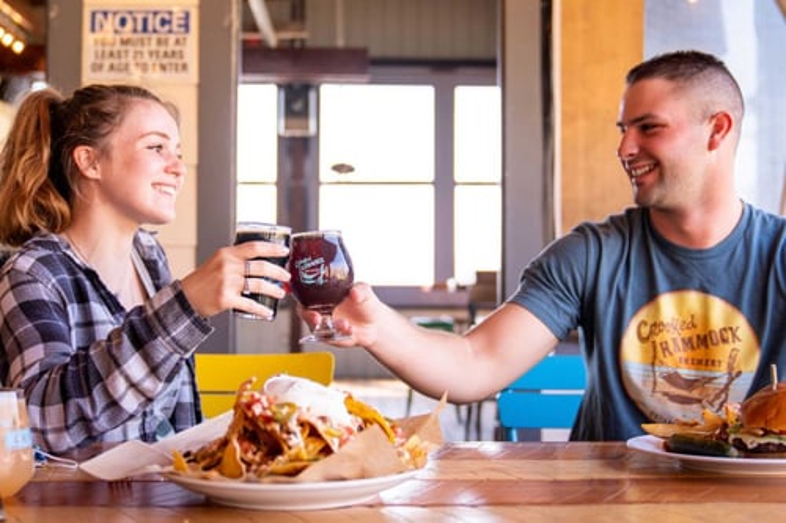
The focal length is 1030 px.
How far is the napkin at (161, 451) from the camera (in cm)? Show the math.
Endpoints: (79, 468), (230, 422)
Physical size ≈ 21.3 cm
Size in the image = √((230 - 79)² + (468 - 422)²) = 158 px
Distance from the camera = focal length × physical size / size in the image = 1030 × 21.3 / 158 = 138.9 cm
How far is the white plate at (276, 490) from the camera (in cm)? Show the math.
Endpoints: (166, 476), (419, 473)
Physical size ≈ 27.7 cm
Size in the image = √((419 - 166)² + (476 - 473)²) = 253 px
Distance from the camera = focal length × physical size / size in the image = 1030 × 27.7 / 253 = 112.8 cm
